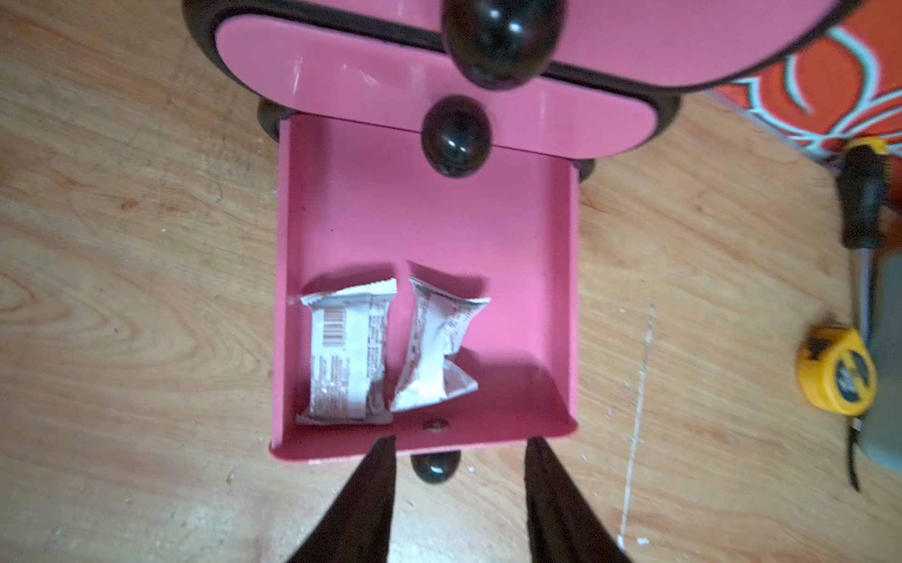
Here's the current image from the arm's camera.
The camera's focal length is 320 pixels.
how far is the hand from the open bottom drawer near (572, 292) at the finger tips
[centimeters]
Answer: 13.6 cm
